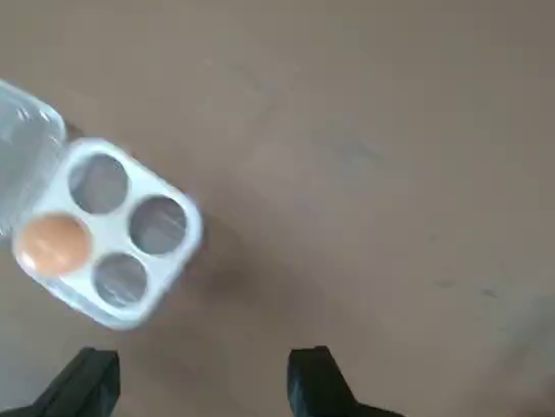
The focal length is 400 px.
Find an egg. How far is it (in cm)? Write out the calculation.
Pixel: (52, 244)
Edges: (18, 257), (88, 233)
Size in the image = √((88 − 18)² + (257 − 233)²) = 74 px
True size ≈ 4.2 cm
Depth = focal length × true size ÷ size in the image = 400 × 4.2 ÷ 74 = 22.7 cm
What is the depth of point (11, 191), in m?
0.252
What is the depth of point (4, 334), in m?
0.300
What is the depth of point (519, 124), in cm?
27.4
